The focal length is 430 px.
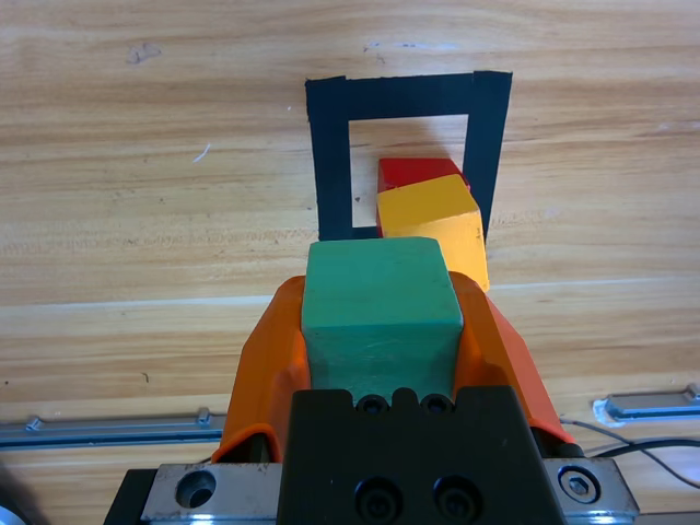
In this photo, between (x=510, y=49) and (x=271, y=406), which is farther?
(x=510, y=49)

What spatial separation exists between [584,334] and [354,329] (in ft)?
0.860

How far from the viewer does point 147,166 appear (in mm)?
233

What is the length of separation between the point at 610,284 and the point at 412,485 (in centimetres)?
27.6

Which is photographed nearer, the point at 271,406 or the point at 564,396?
the point at 271,406

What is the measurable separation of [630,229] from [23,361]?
42.0 centimetres

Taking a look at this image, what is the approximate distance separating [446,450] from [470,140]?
0.194 m

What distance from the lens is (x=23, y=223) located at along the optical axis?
9.79 inches

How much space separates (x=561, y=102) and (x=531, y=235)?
0.078m

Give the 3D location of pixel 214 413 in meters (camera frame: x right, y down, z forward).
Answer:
(-0.107, 0.118, 0.342)

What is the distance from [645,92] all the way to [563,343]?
6.82 inches

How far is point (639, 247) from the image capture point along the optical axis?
0.268 m

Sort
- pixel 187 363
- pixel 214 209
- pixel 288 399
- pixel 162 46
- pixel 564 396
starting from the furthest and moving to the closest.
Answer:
pixel 564 396, pixel 187 363, pixel 214 209, pixel 162 46, pixel 288 399

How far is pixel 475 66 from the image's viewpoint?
20.9 cm

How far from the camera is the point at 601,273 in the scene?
27.8 cm

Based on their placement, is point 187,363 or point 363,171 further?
point 187,363

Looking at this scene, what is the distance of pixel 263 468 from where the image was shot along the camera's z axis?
2.96 inches

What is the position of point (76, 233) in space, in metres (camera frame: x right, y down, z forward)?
(-0.162, -0.019, 0.253)

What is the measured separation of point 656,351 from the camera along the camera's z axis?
0.318 meters

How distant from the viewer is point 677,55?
8.21 inches

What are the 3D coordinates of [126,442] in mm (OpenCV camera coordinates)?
(-175, 139, 335)

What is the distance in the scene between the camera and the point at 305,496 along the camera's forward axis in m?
0.062

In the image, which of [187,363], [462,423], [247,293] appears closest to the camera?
[462,423]
